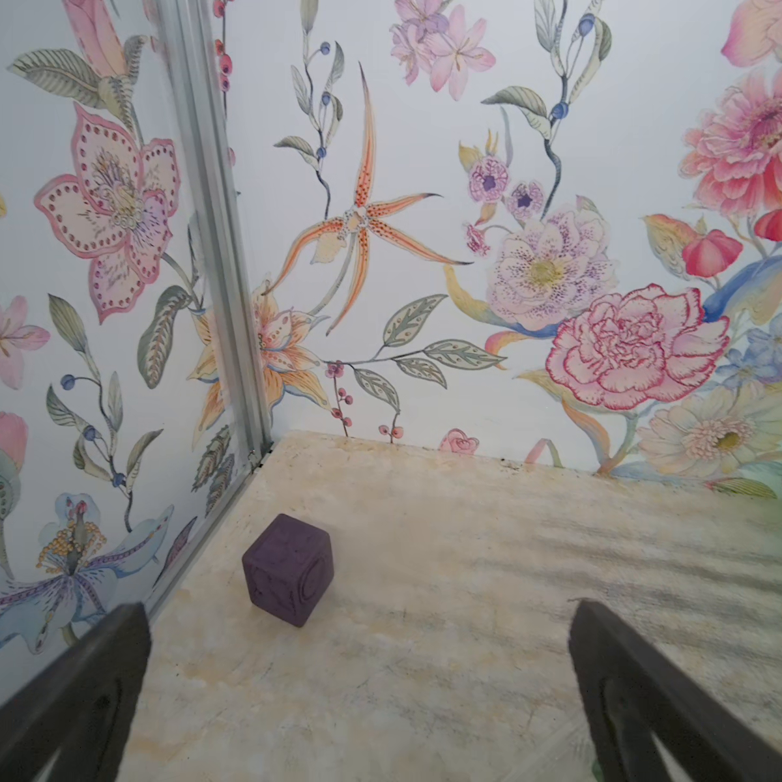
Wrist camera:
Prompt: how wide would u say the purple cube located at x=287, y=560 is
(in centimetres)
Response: 7.4 centimetres

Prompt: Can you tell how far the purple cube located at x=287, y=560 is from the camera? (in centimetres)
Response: 36.5 centimetres

